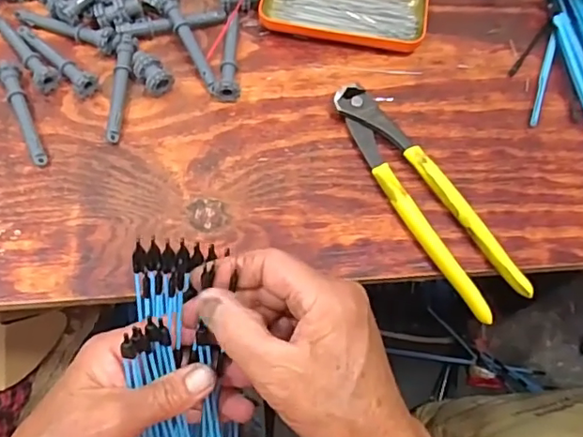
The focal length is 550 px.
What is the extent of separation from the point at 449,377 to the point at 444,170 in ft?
2.684

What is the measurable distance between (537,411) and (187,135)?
30.24 inches

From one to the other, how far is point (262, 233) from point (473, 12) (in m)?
0.304

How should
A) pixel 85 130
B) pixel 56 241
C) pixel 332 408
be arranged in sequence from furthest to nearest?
1. pixel 85 130
2. pixel 56 241
3. pixel 332 408

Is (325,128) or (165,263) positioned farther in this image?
(325,128)

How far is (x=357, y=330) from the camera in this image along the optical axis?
27.6 centimetres

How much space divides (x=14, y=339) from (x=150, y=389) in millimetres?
349

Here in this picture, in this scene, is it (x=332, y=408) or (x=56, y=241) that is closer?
(x=332, y=408)

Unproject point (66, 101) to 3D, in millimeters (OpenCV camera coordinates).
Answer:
(-187, -97, 441)

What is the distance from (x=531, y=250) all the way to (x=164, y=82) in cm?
31.5

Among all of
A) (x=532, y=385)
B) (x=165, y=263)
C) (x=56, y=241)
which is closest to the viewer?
(x=165, y=263)

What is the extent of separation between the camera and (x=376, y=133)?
1.466ft

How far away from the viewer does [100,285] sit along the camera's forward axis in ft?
1.247

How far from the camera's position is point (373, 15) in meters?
0.496

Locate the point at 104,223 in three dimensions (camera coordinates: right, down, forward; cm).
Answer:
(-13.9, 0.4, 39.9)

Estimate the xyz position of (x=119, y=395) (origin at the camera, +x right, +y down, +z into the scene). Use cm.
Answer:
(-9.3, 9.5, 29.4)

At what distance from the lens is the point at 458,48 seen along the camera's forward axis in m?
0.500

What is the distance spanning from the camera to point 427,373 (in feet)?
3.774

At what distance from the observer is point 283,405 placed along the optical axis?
267 mm

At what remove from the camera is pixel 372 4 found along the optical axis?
0.505 m

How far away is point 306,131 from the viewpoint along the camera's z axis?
0.447 metres

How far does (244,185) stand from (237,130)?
5.1 centimetres
